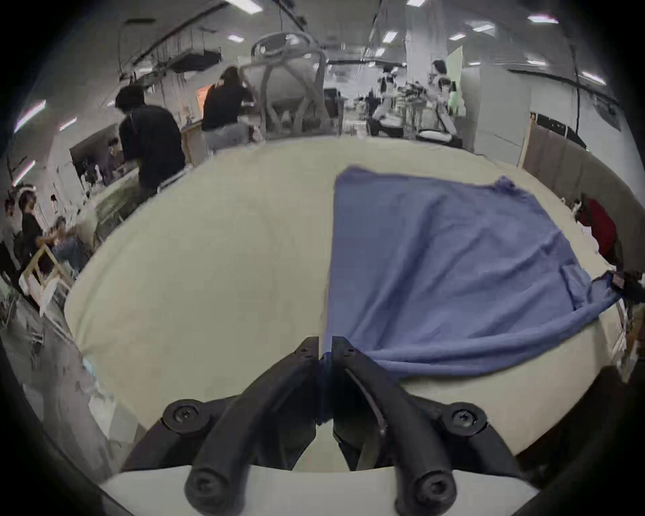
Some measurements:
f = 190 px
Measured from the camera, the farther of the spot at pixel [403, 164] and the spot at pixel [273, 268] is the spot at pixel [403, 164].
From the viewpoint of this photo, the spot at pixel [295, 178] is 44.5cm away.
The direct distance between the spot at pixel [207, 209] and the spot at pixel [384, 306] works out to 42.1cm.
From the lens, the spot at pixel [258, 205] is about 36.0cm away.
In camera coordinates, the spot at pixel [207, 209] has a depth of 38.2cm.
